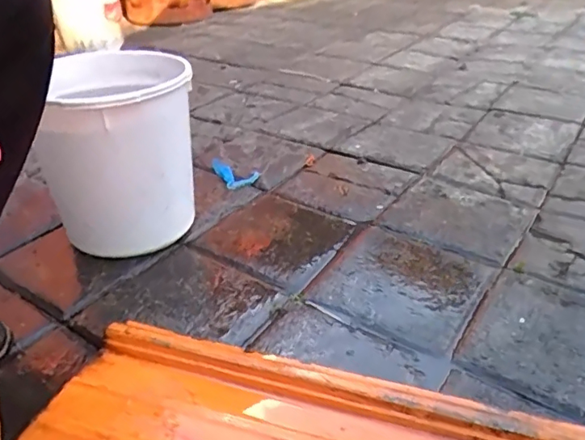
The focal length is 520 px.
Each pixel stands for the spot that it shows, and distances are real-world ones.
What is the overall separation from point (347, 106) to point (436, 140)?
12.11 inches

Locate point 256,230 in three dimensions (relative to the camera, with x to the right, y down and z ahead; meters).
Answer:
(-0.059, 0.017, 0.850)

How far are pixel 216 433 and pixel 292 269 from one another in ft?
0.981

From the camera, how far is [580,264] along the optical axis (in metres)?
0.762

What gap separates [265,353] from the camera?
600 mm

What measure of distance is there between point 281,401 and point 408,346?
17.6 cm

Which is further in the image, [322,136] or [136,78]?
[322,136]

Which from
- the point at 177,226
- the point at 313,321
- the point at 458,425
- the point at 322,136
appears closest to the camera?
the point at 458,425

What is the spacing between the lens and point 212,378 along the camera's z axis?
56.1 cm

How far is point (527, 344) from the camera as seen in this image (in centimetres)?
61.3

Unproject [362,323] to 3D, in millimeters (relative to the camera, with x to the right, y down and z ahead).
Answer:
(88, 130, 650)

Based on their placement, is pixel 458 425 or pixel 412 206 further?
pixel 412 206

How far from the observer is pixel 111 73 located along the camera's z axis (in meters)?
0.796

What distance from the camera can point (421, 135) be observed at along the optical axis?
1185 millimetres

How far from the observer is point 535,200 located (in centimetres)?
93.9

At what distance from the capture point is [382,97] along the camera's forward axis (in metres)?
1.491

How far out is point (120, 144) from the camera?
676 millimetres

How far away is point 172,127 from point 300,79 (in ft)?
3.261

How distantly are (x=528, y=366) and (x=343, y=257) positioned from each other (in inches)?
11.47

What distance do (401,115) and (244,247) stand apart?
2.652 feet

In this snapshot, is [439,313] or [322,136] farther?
[322,136]

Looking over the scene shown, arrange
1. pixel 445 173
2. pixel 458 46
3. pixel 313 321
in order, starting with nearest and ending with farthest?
1. pixel 313 321
2. pixel 445 173
3. pixel 458 46

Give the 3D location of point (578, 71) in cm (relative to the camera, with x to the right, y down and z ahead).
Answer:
(94.4, -49.0, 171.4)
